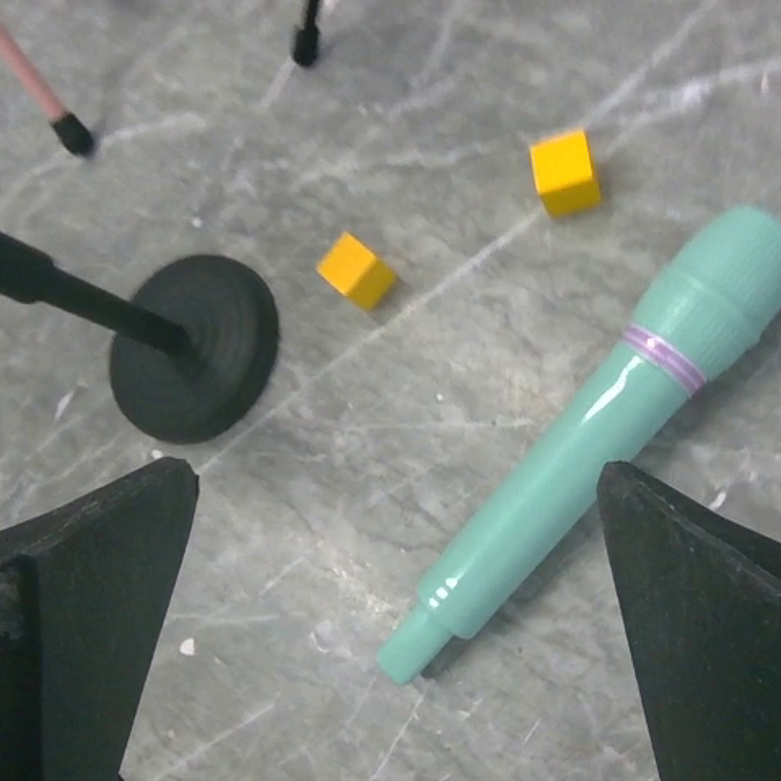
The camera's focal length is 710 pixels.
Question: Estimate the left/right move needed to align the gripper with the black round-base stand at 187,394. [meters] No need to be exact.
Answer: Probably 0.12 m left.

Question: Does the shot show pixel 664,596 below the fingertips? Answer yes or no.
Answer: Yes.

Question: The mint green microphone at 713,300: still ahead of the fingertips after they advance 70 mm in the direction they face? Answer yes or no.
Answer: Yes.

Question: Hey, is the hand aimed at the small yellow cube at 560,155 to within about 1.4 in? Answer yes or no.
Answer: No.

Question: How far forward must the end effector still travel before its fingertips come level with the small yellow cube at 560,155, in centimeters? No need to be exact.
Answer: About 20 cm.

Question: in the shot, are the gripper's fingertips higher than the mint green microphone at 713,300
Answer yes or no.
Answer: No.

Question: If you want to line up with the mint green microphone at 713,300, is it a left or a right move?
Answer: Confirmed: right.

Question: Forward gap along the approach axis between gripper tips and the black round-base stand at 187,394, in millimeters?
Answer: Something like 160 mm.

